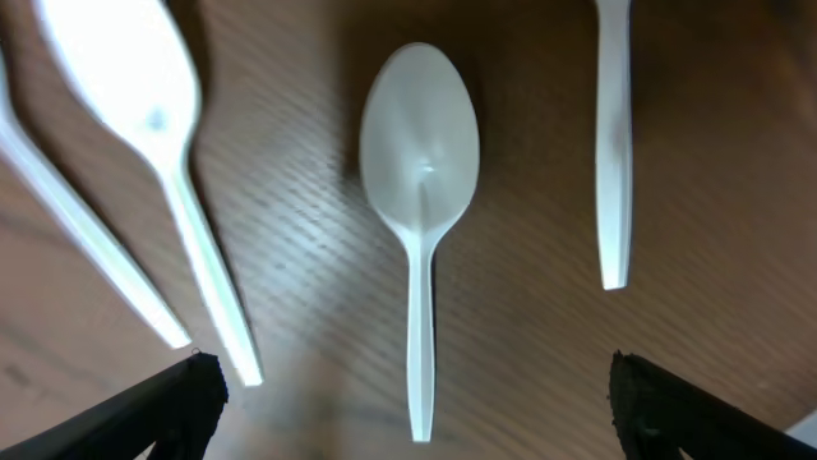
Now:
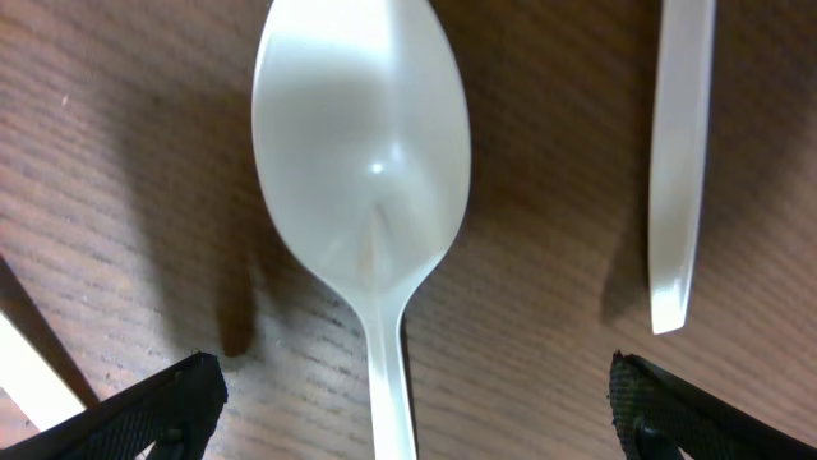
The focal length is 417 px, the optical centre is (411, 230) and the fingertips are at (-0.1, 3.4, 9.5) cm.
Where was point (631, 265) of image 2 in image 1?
[585, 238]
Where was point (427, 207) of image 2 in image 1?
[451, 187]
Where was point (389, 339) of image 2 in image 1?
[424, 274]
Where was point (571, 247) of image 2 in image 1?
[544, 222]
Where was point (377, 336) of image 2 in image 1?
[416, 271]
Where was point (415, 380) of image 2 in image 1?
[438, 305]
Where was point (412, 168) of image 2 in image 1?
[445, 162]
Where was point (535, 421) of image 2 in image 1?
[518, 346]
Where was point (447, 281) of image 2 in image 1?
[461, 236]
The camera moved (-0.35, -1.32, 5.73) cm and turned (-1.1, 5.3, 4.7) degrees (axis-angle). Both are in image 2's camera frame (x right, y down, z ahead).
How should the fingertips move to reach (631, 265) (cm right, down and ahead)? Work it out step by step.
Match in image 1: (585, 238)
Lens distortion: small
With the camera's turn undone = (585, 238) rotated by (1.1, -5.3, -4.7) degrees = (541, 218)
Disparity in x = 541 - 631 = -90 px
Pixels from centre = 541 - 411 = 130 px
Depth = (focal length * move right - pixels from centre * move ahead) / disparity = (417 * (-0.35) - 130 * 5.73) / (-90) = (-145.95 - 744.9) / (-90) = -890.85 / (-90) = 9.9 cm
Right of the camera = (x - centre x) * depth / focal length = (631 - 411) * 9.9 / 417 = 5.2 cm
Down from the camera = (y - centre y) * depth / focal length = (265 - 230) * 9.9 / 417 = 0.8 cm
Offset = (right, down, depth) - fingertips = (5.2, 0.8, 9.9) - (-0.1, 3.4, 9.5) = (5.3, -2.6, 0.4) cm
Between the fingers? no
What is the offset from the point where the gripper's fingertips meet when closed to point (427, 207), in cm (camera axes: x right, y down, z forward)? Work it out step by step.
Match in image 1: (451, 187)
Lens distortion: small
With the camera's turn undone = (451, 187) rotated by (1.1, -5.3, -4.7) degrees = (408, 178)
Disparity in y = 178 - 207 = -29 px
Pixels from centre = 178 - 230 = -52 px
Depth = (focal length * move down - pixels from centre * move ahead) / disparity = (417 * (-1.32) - (-52) * 5.73) / (-29) = (-550.44 - (-297.96)) / (-29) = -252.48 / (-29) = 8.7 cm
Right of the camera = (x - centre x) * depth / focal length = (427 - 411) * 8.7 / 417 = 0.3 cm
Down from the camera = (y - centre y) * depth / focal length = (207 - 230) * 8.7 / 417 = -0.5 cm
Offset = (right, down, depth) - fingertips = (0.3, -0.5, 8.7) - (-0.1, 3.4, 9.5) = (0.4, -3.9, -0.8) cm
Between the fingers? no
